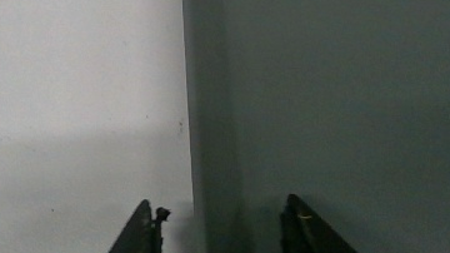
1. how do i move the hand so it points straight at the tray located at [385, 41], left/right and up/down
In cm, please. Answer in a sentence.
Relative to where the gripper currently aims, the tray located at [385, 41] lies 4.3 cm to the right and 2.2 cm up.
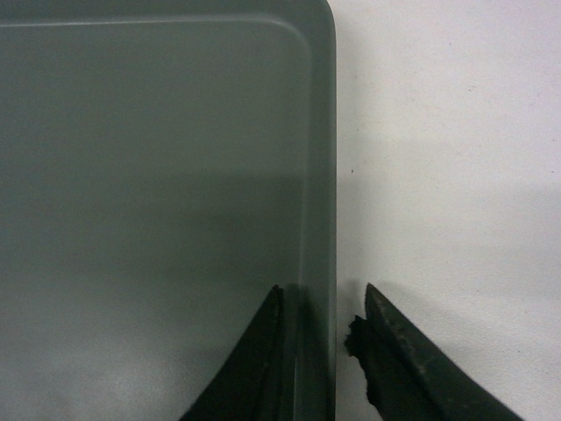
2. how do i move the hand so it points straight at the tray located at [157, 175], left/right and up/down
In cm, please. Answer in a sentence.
Relative to where the gripper currently aims, the tray located at [157, 175] lies 5.4 cm to the left and 2.2 cm up.
